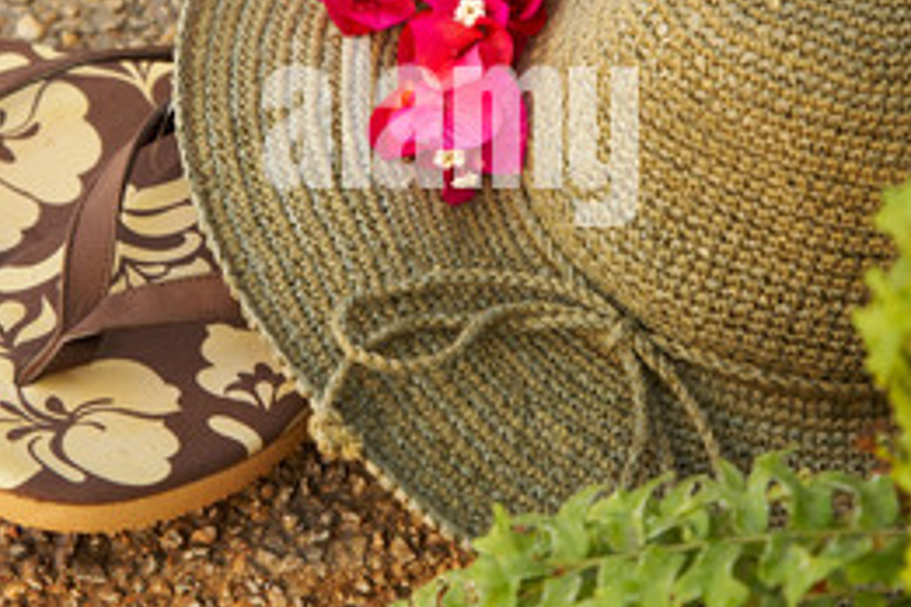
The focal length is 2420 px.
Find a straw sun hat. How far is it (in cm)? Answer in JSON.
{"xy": [675, 68], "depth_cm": 65.3}
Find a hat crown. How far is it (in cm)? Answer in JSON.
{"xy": [797, 12], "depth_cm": 63.8}
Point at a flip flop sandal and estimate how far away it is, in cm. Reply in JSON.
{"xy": [95, 368], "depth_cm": 72.9}
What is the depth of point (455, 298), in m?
0.693
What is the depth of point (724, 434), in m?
0.681
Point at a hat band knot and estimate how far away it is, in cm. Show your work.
Location: (507, 319)
Edges: (329, 326), (696, 361)
Size in the image = sqrt((696 - 329)**2 + (361 - 326)**2) = 369 px
True size ~ 10.4 cm
Depth = focal length * true size / size in the image = 2420 * 10.4 / 369 = 68.2 cm
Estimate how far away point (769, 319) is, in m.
0.669
